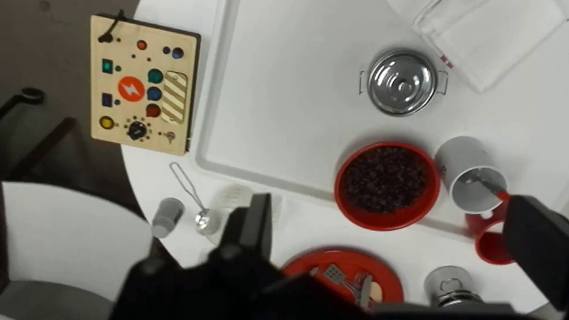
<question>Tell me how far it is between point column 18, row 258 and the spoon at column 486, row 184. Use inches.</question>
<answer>Roughly 51.7 in</answer>
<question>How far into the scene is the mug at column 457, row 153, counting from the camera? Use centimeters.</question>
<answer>Roughly 63.7 cm</answer>
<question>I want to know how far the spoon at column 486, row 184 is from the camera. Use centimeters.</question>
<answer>Roughly 63.5 cm</answer>
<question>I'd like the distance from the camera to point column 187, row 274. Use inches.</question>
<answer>Roughly 4.5 in</answer>
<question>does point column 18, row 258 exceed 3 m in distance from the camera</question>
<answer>No</answer>
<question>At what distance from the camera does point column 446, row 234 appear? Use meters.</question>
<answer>Roughly 0.742 m</answer>
